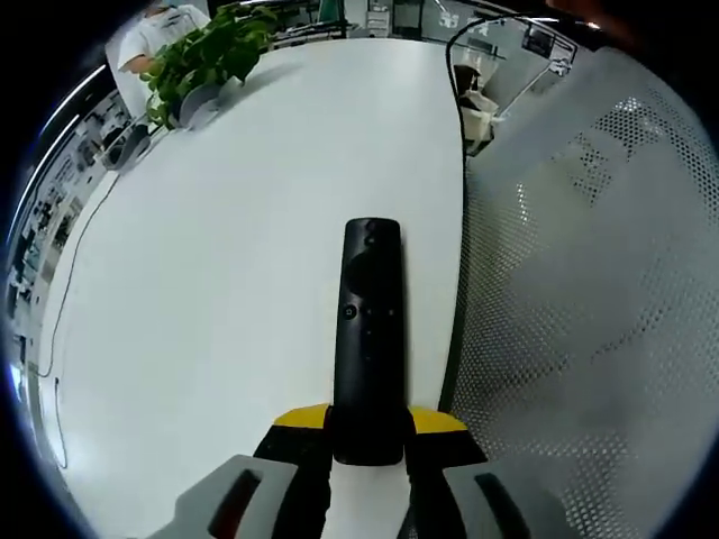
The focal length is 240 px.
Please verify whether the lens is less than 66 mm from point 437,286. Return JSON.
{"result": false}
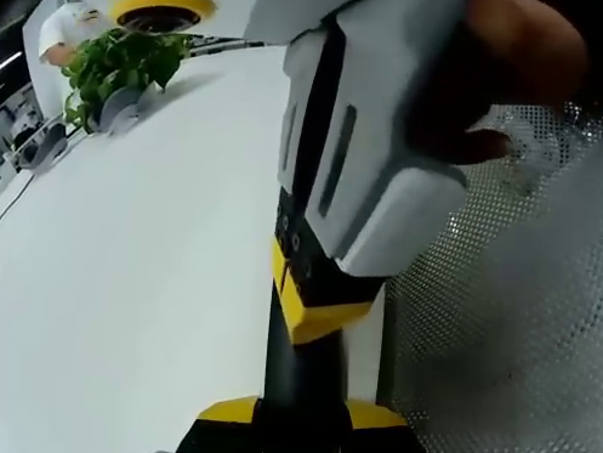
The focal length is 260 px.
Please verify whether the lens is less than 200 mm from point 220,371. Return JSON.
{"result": true}
